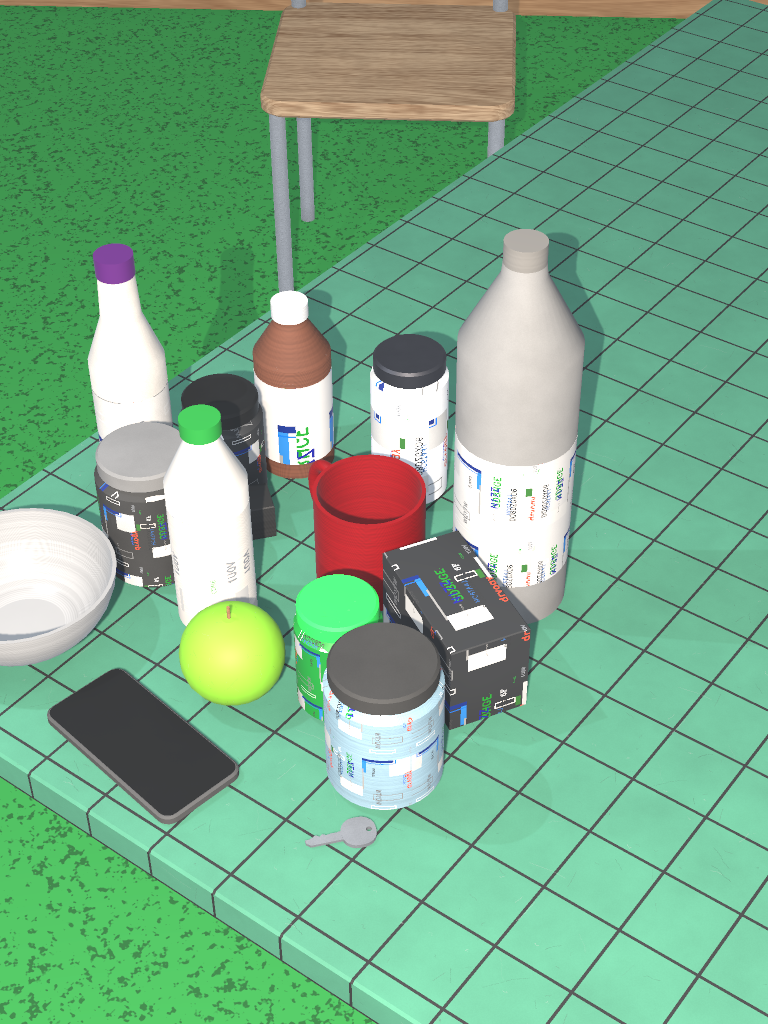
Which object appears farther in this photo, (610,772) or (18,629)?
(18,629)

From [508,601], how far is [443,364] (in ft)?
0.72

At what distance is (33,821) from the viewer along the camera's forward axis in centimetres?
228.1

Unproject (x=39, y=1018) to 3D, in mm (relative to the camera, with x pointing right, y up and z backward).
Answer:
(-418, -615, -2048)

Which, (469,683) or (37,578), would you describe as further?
(37,578)

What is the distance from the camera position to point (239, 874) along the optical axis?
1.11 m

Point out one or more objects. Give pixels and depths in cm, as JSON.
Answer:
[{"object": "jar", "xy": [137, 500], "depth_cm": 125.4}, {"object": "key", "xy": [349, 834], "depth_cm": 112.6}]

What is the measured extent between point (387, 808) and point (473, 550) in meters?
0.21

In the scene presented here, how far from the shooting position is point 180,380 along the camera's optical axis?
1528 millimetres

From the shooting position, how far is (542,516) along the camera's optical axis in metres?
1.22

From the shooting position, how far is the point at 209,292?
3.27 metres

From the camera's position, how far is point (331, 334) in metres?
1.58

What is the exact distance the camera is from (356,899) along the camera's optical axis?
109.0cm

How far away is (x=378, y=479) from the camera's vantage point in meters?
1.32

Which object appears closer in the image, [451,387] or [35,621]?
[35,621]

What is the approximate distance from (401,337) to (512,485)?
0.665 feet

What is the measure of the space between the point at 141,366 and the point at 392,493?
21.7 centimetres

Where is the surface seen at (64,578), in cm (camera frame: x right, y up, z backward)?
(-24.7, -5.2, -130.7)
